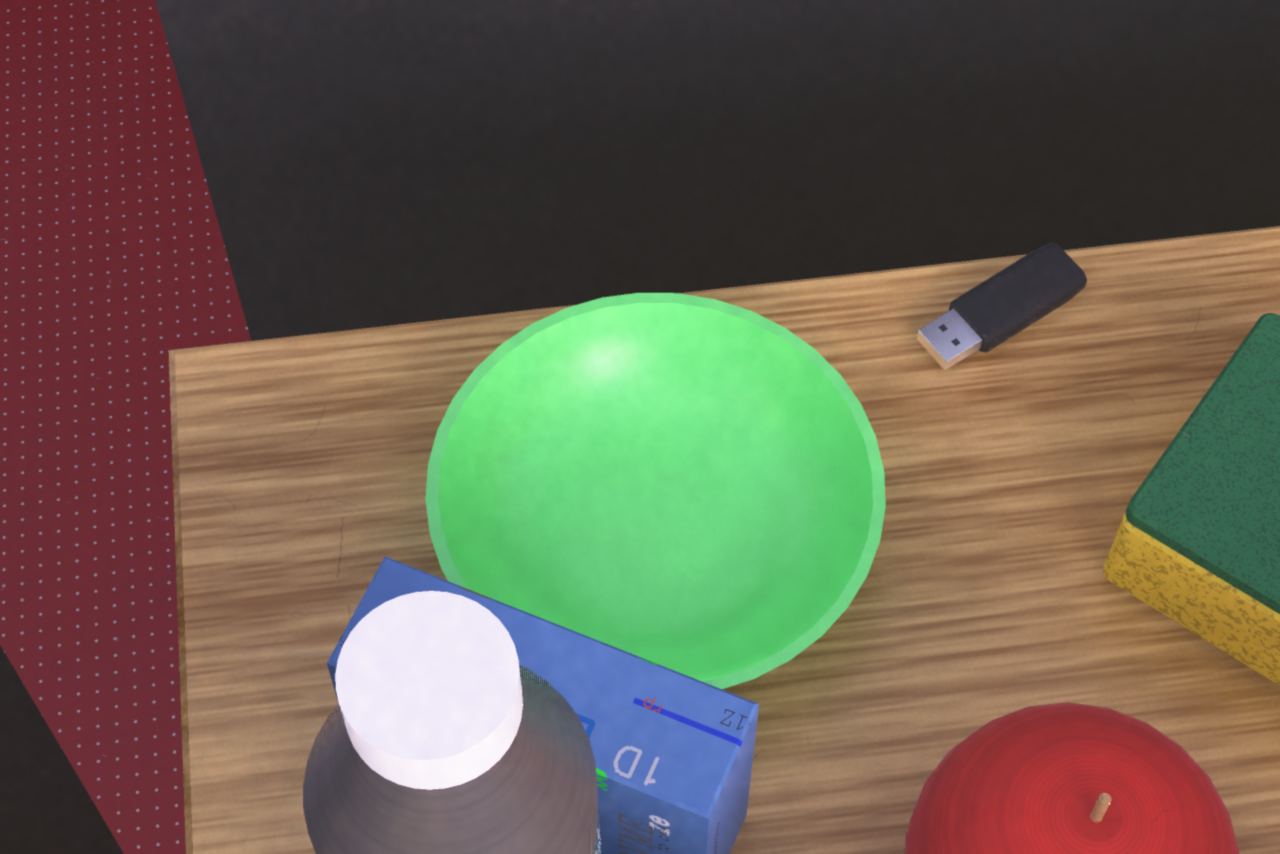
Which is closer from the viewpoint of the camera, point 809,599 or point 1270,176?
point 809,599

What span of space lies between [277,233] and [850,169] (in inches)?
8.60

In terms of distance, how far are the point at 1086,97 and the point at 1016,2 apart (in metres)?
0.07

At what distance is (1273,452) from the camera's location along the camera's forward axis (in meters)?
0.54

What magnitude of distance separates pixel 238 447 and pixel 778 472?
5.44 inches

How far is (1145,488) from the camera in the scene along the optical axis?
53.5 centimetres

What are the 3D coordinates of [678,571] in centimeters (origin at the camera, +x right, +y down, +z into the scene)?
(0.9, 3.6, 56.1)

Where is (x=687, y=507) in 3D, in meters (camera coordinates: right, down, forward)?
(0.012, 0.020, 0.570)

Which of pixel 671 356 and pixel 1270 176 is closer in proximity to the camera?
pixel 671 356

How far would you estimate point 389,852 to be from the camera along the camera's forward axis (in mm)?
393

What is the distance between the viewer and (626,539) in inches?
22.25

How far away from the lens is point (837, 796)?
0.54 m

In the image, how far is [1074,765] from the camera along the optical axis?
471 mm

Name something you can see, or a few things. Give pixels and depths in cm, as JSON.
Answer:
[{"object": "plug", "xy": [1003, 305], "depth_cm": 59.4}]

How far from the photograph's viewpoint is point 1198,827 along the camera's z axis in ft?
1.54

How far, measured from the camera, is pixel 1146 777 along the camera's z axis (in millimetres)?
470

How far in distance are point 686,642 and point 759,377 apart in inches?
2.83

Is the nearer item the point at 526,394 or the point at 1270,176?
the point at 526,394
